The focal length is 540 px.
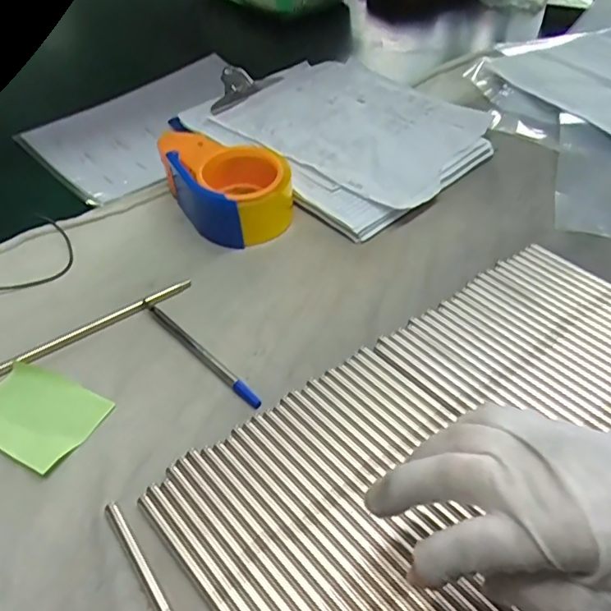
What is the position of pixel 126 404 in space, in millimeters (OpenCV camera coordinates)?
(-128, 71, 390)

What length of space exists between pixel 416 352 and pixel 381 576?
0.161 metres

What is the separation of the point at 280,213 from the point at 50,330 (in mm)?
235

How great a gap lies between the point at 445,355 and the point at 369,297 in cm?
8.5

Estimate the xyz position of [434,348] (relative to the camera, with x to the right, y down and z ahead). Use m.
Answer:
(0.096, 0.032, 0.406)

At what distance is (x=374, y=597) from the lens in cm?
29.0

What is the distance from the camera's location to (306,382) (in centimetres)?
39.3

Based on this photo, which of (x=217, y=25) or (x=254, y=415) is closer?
(x=254, y=415)

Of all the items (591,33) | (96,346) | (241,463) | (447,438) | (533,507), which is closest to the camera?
(533,507)

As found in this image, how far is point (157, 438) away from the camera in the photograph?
1.220ft

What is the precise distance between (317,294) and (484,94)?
429 mm

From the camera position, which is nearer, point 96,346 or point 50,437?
point 50,437

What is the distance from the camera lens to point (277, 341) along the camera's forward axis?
1.404 ft

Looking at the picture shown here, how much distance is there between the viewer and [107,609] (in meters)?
0.295

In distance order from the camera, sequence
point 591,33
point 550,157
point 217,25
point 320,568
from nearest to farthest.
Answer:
point 320,568
point 550,157
point 591,33
point 217,25

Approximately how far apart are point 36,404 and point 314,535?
219 mm

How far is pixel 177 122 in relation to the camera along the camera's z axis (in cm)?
68.1

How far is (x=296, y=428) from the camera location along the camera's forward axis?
1.205 ft

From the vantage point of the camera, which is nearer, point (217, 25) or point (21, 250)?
point (21, 250)

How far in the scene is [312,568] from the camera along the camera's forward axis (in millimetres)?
303

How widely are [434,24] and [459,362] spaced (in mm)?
1029

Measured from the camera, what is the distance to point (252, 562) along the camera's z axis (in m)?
0.305

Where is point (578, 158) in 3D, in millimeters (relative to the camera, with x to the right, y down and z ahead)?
(303, -164, 604)
